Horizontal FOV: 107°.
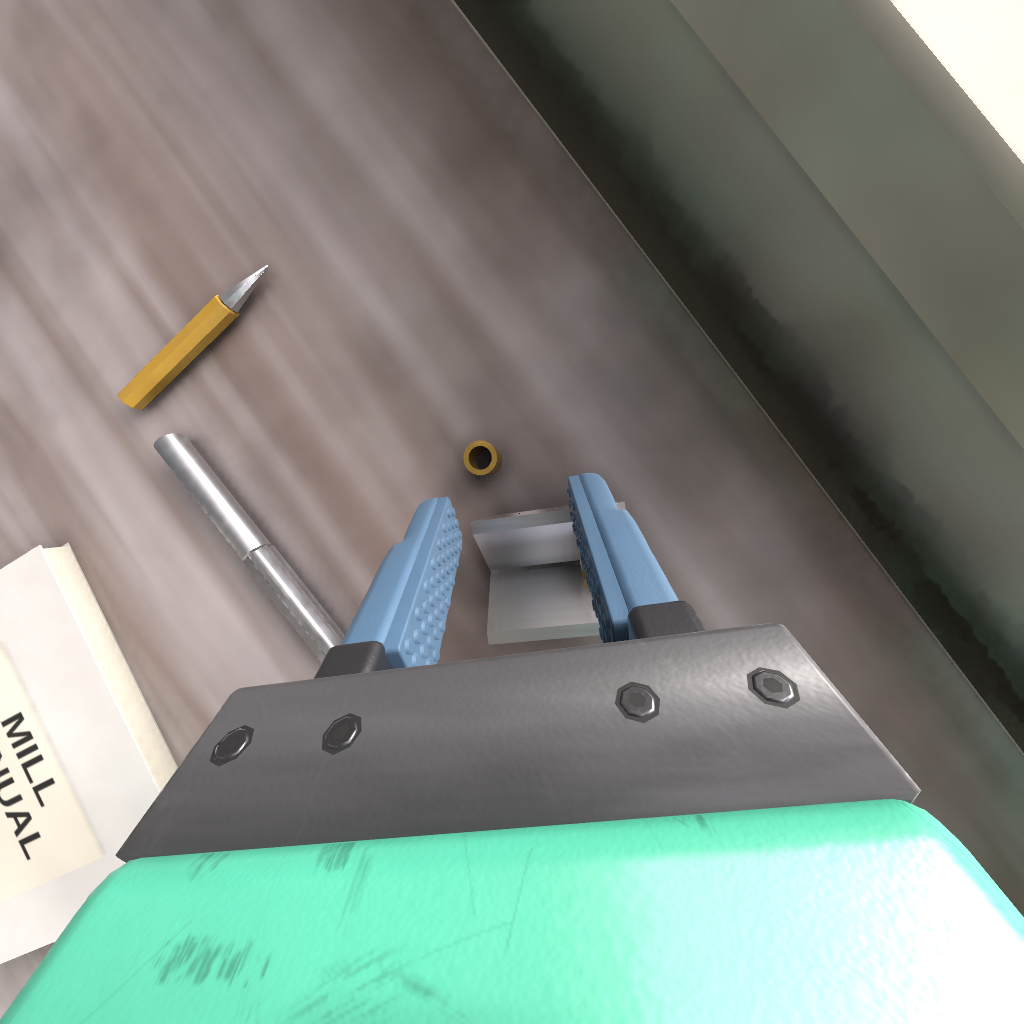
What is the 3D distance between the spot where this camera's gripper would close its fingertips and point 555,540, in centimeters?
4.0

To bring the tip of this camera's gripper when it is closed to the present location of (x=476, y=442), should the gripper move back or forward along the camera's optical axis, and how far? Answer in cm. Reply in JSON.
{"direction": "forward", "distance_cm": 5.3}

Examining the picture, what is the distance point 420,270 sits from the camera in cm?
19.0

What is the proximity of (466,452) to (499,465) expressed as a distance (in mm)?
18

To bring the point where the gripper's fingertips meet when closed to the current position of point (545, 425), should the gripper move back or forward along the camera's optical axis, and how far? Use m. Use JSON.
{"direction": "forward", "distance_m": 0.065}

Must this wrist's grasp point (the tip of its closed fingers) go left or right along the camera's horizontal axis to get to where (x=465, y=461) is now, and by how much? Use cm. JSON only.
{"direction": "left", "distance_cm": 2.2}

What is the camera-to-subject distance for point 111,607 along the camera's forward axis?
22.6 cm

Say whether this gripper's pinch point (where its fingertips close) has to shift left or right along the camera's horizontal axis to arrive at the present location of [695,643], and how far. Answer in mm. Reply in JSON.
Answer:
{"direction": "right", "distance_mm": 23}

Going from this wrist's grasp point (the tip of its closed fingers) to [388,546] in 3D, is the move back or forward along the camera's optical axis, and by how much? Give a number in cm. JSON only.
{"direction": "forward", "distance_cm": 7.9}

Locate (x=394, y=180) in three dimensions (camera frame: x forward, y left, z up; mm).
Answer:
(190, 59, 168)

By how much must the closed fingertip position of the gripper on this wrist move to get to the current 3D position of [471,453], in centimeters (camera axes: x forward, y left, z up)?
(5.8, 1.9, 2.7)

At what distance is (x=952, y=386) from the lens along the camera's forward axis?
128 millimetres

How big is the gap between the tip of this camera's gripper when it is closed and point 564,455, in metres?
0.07

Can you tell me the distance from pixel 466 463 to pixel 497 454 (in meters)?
0.01

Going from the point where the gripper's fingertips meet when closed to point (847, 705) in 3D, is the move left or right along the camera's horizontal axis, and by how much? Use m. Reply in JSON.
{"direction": "right", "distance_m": 0.034}

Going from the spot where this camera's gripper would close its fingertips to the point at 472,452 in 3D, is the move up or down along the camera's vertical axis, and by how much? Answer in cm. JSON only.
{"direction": "up", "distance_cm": 2.8}

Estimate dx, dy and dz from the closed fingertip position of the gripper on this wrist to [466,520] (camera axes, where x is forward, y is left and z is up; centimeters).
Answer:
(7.2, 2.4, -0.5)

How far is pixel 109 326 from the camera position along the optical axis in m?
0.22

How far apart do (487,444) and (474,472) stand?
0.01 m

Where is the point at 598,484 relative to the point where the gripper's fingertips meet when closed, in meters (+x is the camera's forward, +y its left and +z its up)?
(-0.016, -0.024, 0.007)
